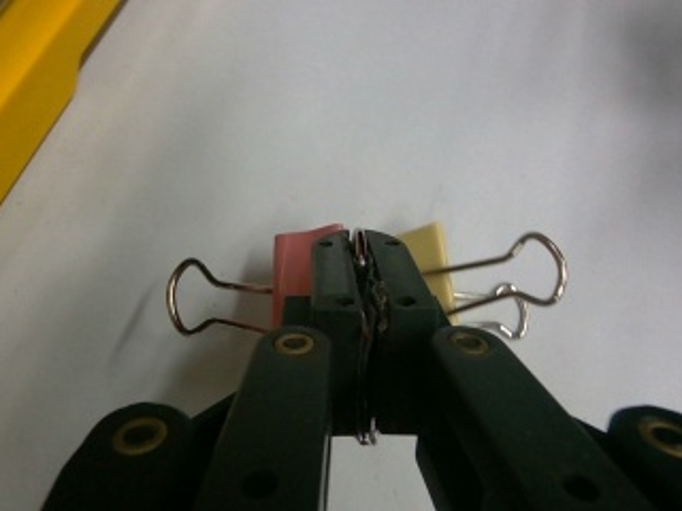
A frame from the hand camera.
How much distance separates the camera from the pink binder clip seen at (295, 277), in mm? 104 mm.
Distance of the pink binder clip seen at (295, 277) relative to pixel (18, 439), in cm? 8.2 cm.
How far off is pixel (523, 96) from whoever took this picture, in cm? 18.7 cm.
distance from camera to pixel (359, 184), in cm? 15.7 cm.
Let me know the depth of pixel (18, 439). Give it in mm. 110 mm.
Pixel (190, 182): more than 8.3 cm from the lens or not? Yes.
